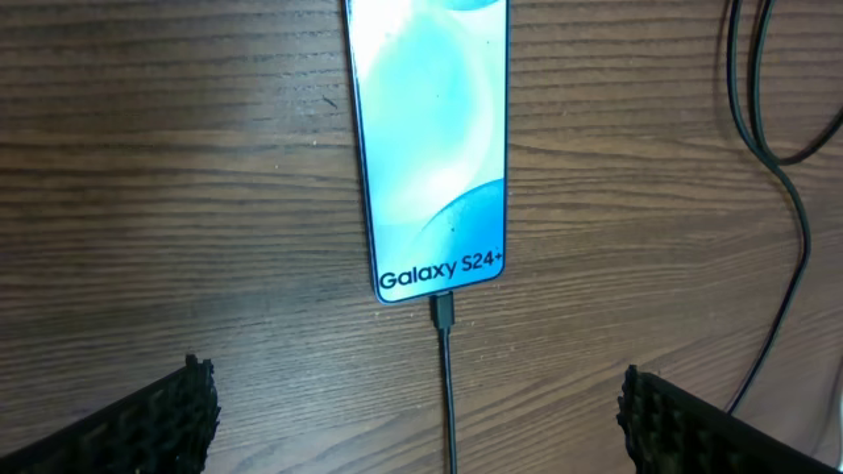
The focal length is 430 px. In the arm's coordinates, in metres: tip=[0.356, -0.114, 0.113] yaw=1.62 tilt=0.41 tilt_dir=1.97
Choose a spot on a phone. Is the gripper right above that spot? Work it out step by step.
Phone: at (428, 45)
Where the gripper would land: (321, 232)
Gap right in the picture ≈ 0.050 m
Gap up in the picture ≈ 0.084 m
Picture right, in the arm's axes = (cos(yaw), sin(yaw)) = (cos(1.62), sin(1.62)) = (-0.049, 0.999)
Picture up, in the arm's axes = (-sin(yaw), cos(yaw)) = (-0.999, -0.049)
Move = gap right * picture right + gap up * picture up = 0.050 * (-0.049, 0.999) + 0.084 * (-0.999, -0.049) = (-0.086, 0.046) m
Goal = tip + move = (0.356, -0.114) + (-0.086, 0.046) = (0.270, -0.068) m
Length of the move = sqrt((-0.086)^2 + 0.046^2) = 0.098 m
Lined up (within 0.02 m)? 0.098 >= 0.02, so no
